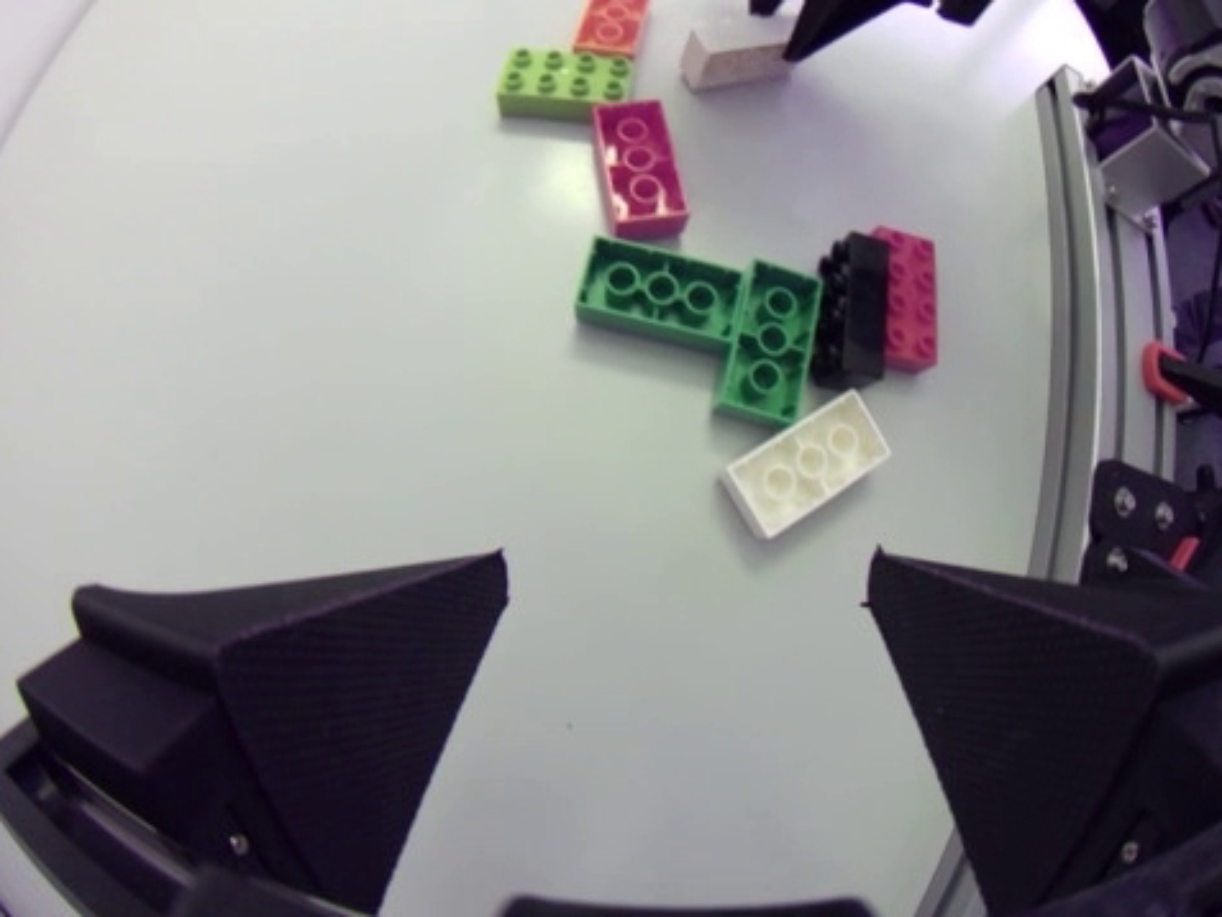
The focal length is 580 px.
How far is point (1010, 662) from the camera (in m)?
0.07
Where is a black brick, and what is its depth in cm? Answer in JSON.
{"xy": [851, 308], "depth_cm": 22.6}
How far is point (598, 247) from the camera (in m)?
0.23
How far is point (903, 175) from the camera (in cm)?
27.9
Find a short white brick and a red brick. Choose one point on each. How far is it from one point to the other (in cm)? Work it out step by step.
Short white brick: pixel (805, 462), depth ≈ 22.6 cm
Red brick: pixel (908, 295), depth ≈ 24.5 cm
Offset in the image plane ≈ 9.0 cm
Depth offset = 24.5 - 22.6 = 1.9 cm
Total distance = √(offset in the image plane² + depth offset²) = √(9.0² + 1.9²) = 9.2 cm
